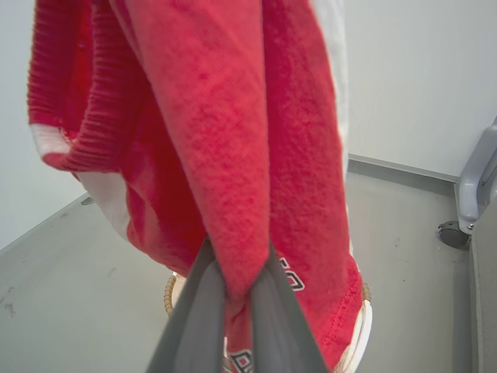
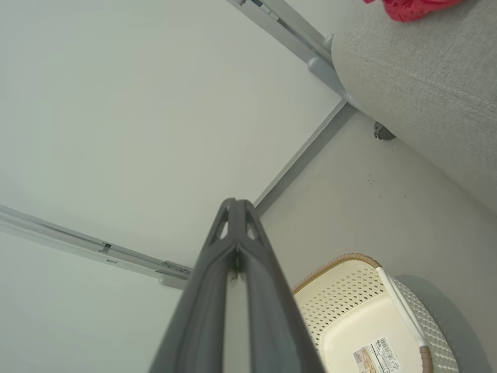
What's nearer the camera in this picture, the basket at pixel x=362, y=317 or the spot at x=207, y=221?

The basket at pixel x=362, y=317.

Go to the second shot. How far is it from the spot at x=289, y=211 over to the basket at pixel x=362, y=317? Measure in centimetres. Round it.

Around 42 cm.

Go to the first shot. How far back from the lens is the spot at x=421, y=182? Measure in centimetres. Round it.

Around 82 cm.

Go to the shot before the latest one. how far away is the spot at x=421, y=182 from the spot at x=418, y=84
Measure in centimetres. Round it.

Around 32 cm.

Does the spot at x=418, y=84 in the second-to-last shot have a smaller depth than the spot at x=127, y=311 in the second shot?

Yes.

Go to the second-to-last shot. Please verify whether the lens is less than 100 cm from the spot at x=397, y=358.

Yes.

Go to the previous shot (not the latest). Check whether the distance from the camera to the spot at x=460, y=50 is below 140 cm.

Yes.

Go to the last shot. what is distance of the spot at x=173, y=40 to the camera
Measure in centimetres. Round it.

Around 64 cm.

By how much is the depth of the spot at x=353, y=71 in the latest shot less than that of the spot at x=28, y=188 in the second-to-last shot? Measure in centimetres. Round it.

21 cm.

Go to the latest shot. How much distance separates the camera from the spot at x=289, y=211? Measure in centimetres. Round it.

Around 91 cm.

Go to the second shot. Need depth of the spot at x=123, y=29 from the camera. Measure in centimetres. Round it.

Around 61 cm.

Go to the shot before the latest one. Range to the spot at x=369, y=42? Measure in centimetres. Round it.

Around 64 cm.

